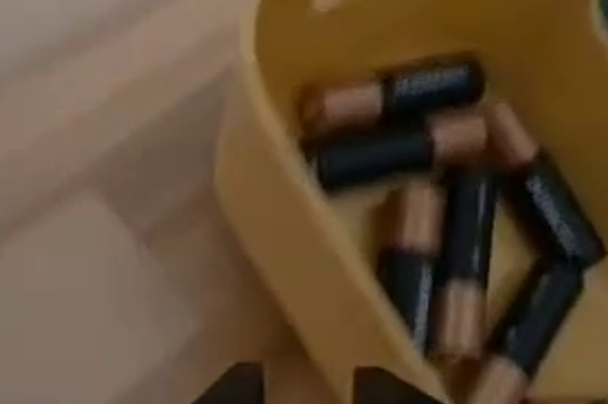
Question: To be centred horizontally in the shot, must the black-and-copper cylindrical battery seen at (545, 205) move to the right or to the left?
A. left B. right
Answer: A

Question: If the gripper fingers can only open to 3.3 cm, is the black-and-copper cylindrical battery seen at (545, 205) narrow enough to fit between them?
A. No B. Yes
Answer: B

